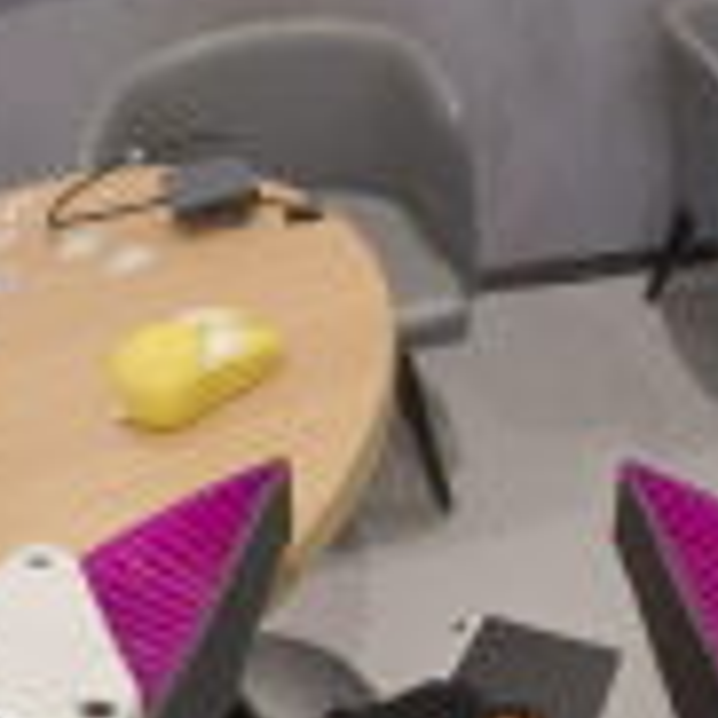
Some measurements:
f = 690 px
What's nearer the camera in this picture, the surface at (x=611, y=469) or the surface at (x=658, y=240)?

surface at (x=611, y=469)

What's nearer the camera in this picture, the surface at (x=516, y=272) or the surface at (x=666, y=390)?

surface at (x=666, y=390)

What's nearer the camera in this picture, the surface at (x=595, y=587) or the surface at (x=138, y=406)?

surface at (x=138, y=406)

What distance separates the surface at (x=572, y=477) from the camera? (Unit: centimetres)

134

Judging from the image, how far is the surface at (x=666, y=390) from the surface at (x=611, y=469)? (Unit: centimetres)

27

